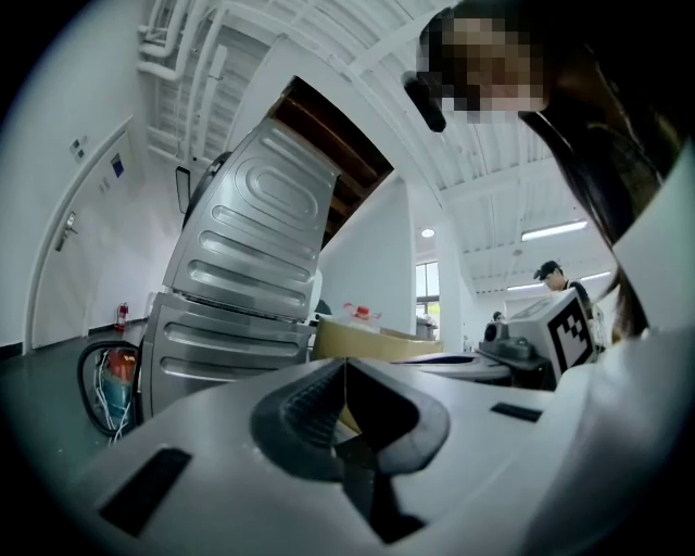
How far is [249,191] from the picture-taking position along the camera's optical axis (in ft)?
1.559

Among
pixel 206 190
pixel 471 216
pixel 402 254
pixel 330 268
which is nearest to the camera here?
pixel 206 190

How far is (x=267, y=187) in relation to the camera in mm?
523

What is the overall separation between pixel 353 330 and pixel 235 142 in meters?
1.935

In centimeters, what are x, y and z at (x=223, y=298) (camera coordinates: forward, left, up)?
(39.8, 34.9, -5.7)

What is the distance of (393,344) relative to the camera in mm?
577

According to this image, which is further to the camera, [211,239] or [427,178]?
[427,178]

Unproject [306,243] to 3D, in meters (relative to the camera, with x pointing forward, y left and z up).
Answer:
(0.627, 0.157, 0.135)

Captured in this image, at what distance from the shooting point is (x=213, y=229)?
39.2cm

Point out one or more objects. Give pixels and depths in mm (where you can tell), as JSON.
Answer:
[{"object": "person", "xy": [557, 278]}, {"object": "tall grey ribbed metal machine", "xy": [245, 282], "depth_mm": 450}]

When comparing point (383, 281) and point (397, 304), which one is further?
point (383, 281)

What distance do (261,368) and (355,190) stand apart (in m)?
1.727

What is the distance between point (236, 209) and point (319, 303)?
1079 mm

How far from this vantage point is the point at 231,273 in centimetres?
42.3

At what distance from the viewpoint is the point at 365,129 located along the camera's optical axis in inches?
42.10

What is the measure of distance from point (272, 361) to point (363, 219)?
165.2cm

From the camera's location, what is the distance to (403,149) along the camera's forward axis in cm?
119.3

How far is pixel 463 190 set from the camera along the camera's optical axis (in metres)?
1.614
